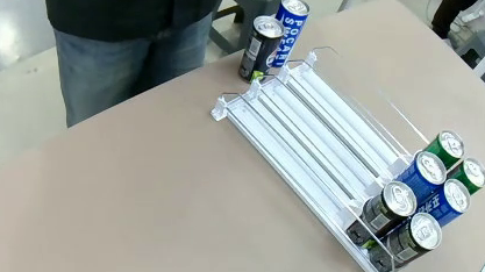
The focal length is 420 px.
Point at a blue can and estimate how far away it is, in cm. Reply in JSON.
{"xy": [449, 202], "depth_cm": 52.2}
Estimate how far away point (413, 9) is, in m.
2.611
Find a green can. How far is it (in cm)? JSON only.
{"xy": [446, 147], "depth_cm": 56.9}
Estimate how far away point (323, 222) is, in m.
0.624
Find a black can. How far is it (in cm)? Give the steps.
Position in the image: (259, 54)
Opposite edges: (248, 45), (276, 54)
Size in the image = √((276 - 248)² + (54 - 45)²) = 29 px
Real size ≈ 4.9 cm
Distance = focal length × real size / size in the image = 420 × 4.9 / 29 = 71.0 cm
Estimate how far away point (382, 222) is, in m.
0.537
